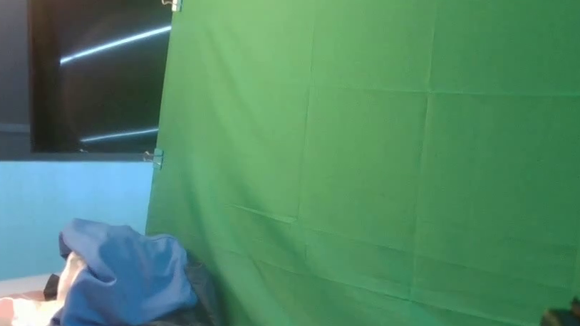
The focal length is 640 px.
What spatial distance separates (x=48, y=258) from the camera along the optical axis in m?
2.131

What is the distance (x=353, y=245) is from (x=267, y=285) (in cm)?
16.7

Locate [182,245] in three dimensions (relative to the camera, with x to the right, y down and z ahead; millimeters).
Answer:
(-173, 133, 1065)

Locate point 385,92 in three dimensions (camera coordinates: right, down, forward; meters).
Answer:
(0.121, -0.090, 0.818)

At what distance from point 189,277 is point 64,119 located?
878mm

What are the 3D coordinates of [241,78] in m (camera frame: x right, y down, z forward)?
(-0.071, -0.126, 0.982)

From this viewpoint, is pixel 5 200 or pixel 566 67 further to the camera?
pixel 5 200

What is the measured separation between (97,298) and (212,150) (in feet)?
0.903

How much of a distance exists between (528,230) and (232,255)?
0.466 m

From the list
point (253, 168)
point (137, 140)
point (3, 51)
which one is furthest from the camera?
point (3, 51)

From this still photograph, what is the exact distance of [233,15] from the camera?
0.995 metres

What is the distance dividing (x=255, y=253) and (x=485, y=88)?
422mm

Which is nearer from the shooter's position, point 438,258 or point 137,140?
point 438,258

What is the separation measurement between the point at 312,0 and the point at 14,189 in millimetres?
1473

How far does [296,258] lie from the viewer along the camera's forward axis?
0.908 m

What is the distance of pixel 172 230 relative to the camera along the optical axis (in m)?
1.085

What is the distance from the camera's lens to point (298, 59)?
911mm

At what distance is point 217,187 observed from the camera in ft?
3.332

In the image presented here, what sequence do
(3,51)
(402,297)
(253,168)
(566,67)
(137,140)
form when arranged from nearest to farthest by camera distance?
(566,67) < (402,297) < (253,168) < (137,140) < (3,51)

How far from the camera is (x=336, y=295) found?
0.863 metres

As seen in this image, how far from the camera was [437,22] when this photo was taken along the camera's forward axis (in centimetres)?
77.0

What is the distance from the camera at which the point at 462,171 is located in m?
0.747

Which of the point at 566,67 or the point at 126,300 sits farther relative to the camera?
the point at 126,300
